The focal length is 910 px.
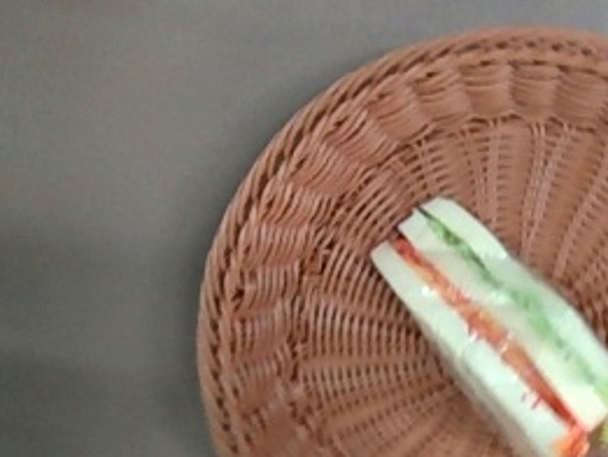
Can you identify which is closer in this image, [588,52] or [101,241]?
[588,52]

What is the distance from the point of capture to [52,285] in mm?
488

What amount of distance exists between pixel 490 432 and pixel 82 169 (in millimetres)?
246

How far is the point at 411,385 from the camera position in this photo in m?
0.453

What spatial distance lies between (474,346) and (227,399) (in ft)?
0.402

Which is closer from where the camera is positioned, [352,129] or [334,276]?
[352,129]

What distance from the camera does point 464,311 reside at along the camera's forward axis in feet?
1.258

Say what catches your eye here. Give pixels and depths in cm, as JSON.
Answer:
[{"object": "sandwich", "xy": [506, 336], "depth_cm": 36.3}, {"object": "round reddish-brown basket", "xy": [313, 437], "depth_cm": 46.4}]

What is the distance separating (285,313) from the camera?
45.7 centimetres

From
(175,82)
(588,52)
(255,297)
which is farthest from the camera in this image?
(175,82)

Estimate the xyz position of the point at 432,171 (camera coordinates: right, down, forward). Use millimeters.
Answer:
(63, -27, 441)

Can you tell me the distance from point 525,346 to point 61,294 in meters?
0.252

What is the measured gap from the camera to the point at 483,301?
381mm

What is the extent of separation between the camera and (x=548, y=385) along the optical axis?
0.342m

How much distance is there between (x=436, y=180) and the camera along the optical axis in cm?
44.4

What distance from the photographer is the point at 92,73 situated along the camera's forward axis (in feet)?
1.549

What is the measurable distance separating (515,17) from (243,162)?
0.151m

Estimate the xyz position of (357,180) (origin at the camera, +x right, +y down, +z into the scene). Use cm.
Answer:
(2.7, -2.3, 44.7)
